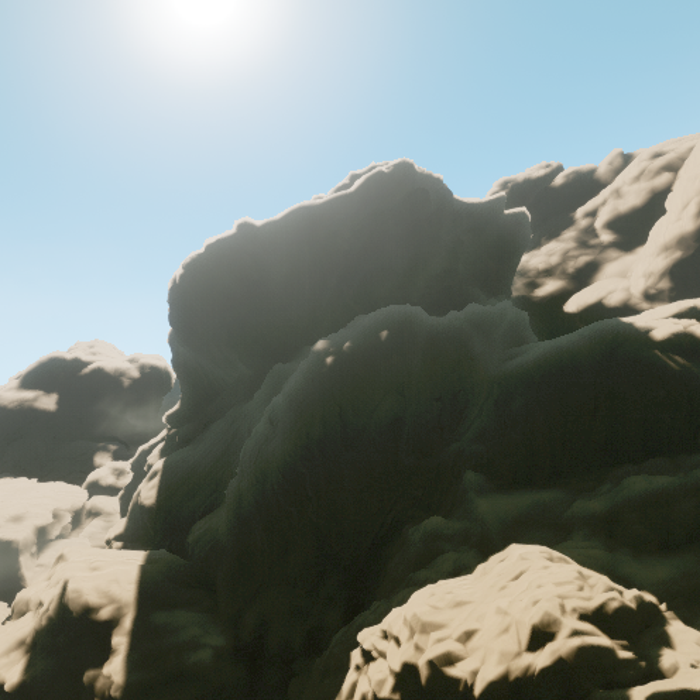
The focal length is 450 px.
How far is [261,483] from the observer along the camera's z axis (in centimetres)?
3190

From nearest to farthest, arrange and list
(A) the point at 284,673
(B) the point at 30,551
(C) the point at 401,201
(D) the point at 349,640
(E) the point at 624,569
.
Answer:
(E) the point at 624,569 < (D) the point at 349,640 < (A) the point at 284,673 < (C) the point at 401,201 < (B) the point at 30,551

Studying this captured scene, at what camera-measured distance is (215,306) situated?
5287 centimetres

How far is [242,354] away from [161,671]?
103ft

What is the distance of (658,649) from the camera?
15045mm

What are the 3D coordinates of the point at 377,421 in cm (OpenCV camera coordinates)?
(191, 500, 3193)

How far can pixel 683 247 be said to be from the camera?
240ft

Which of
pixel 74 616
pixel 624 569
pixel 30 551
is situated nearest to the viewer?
pixel 624 569

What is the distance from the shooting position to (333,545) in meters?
30.0

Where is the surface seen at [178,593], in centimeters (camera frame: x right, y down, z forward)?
(-1283, 1815, 3356)

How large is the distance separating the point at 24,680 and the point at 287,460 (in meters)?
21.7

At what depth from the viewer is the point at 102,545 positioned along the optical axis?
74.4 meters

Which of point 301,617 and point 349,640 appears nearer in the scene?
point 349,640

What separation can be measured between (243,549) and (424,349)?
66.3 ft

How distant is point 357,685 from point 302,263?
4113 centimetres

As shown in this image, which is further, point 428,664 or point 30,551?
point 30,551

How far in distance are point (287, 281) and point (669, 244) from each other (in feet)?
212

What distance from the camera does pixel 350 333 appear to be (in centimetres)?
3356

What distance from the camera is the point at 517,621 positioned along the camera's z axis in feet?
49.2

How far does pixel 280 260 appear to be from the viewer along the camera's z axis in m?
52.8

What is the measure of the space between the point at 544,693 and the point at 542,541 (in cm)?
971

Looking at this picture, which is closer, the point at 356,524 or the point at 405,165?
the point at 356,524

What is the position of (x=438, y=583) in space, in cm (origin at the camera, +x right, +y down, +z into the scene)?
(351, 933, 1823)
